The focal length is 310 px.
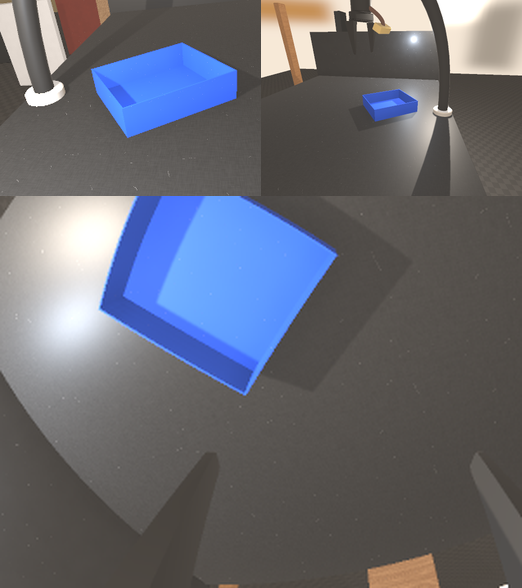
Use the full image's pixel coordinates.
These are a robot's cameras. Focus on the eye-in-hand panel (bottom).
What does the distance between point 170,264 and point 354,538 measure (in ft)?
2.129

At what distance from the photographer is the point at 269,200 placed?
0.304 m

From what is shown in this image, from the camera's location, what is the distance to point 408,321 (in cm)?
34.8

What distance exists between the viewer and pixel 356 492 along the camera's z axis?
0.531 meters

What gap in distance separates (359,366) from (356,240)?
6.62 inches

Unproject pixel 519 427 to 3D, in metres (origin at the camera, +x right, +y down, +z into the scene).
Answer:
(0.446, 0.069, 0.396)

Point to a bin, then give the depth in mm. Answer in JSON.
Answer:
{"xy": [210, 272], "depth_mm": 362}

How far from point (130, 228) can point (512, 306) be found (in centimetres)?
49.9

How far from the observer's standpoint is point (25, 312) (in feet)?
1.489

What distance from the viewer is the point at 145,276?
14.90 inches

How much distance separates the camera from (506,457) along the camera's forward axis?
0.434 metres

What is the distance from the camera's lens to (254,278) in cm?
35.6

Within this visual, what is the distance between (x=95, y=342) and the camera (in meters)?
0.455

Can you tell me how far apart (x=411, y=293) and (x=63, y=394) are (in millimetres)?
636

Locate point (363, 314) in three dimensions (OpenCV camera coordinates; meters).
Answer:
(0.125, -0.097, 0.356)
